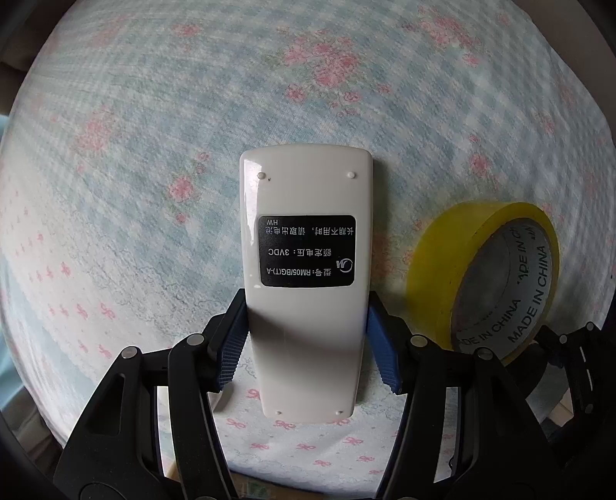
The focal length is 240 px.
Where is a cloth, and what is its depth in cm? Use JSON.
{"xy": [154, 115], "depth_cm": 10.3}
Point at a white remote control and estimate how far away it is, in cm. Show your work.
Pixel: (306, 246)
Edge pixels: (244, 283), (369, 283)
Size in pixels = 369 - 244 = 125 px
True size: about 5.4 cm
Distance = focal length * true size / size in pixels = 240 * 5.4 / 125 = 10.4 cm
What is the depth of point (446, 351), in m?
0.071
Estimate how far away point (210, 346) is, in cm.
7.1
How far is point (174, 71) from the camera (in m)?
0.100
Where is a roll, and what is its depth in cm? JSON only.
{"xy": [489, 269], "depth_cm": 11.7}
